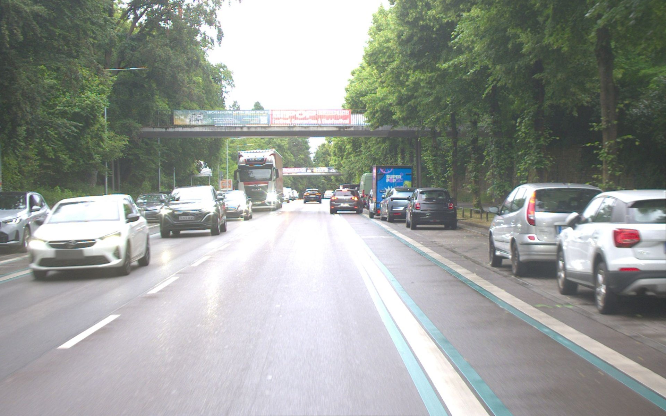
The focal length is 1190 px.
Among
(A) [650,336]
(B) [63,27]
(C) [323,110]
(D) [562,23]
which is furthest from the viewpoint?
(C) [323,110]

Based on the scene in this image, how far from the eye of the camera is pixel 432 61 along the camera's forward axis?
4402cm

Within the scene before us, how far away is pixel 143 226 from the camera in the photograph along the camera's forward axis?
22.1 meters

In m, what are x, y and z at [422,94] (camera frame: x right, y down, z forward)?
(4.44, -5.27, 57.53)

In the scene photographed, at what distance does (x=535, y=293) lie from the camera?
1750cm

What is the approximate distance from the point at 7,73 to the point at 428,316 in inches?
1103

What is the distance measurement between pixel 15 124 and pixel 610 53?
21.4 m

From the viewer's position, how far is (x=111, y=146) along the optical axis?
55.7 m

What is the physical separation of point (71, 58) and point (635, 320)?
29127mm

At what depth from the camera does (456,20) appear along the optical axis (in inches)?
1416

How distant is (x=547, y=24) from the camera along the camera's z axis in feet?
99.2

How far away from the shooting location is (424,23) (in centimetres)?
4286

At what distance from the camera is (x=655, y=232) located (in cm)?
1380

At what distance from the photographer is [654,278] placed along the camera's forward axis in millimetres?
13725

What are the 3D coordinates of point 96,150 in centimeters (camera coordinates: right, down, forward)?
(-1103, -251, 5591)

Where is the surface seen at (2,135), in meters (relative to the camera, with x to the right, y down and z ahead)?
(-11.40, -2.36, 41.30)

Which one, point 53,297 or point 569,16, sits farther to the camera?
point 569,16

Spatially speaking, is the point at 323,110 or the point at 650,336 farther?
the point at 323,110

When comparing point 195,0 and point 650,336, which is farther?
point 195,0

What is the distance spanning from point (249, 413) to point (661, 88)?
35.3m

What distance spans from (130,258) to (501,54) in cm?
1840

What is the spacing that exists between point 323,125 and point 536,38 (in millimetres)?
40728

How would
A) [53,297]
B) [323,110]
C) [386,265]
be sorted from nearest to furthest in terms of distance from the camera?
1. [53,297]
2. [386,265]
3. [323,110]
